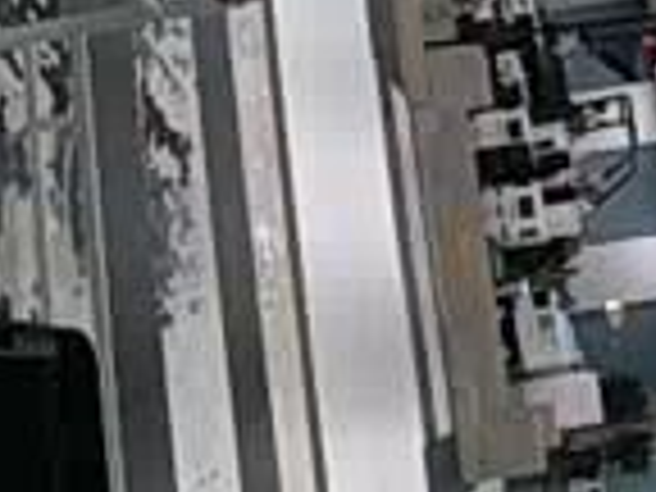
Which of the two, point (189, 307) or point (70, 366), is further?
point (189, 307)

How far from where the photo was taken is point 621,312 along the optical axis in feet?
34.572

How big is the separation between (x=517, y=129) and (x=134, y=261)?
701.0 cm

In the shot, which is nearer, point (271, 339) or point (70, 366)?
point (70, 366)

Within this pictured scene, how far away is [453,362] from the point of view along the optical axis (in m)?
6.817

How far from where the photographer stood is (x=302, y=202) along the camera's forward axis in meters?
1.300

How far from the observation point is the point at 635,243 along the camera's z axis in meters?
10.391

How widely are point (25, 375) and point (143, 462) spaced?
2009 mm

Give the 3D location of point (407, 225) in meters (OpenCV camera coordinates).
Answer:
(0.490, -0.123, 5.946)

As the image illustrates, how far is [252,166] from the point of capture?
3.491m

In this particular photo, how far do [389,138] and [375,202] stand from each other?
4161mm

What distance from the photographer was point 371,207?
1.667 metres

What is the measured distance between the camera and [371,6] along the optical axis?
5.855 m

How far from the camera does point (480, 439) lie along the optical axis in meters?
6.631

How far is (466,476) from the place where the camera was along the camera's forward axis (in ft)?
21.451

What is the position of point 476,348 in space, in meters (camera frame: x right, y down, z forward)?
(1.051, 0.723, 6.936)

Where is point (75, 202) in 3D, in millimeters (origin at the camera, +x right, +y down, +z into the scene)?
(-530, -95, 2294)

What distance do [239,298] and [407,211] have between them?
9.722 ft

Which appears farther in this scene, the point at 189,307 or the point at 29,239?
the point at 189,307

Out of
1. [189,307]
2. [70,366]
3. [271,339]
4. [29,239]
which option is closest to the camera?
[70,366]

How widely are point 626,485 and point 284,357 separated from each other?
28.381ft

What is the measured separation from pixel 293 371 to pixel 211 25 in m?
1.198

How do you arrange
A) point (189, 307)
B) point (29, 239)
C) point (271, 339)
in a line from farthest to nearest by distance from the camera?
point (271, 339)
point (189, 307)
point (29, 239)
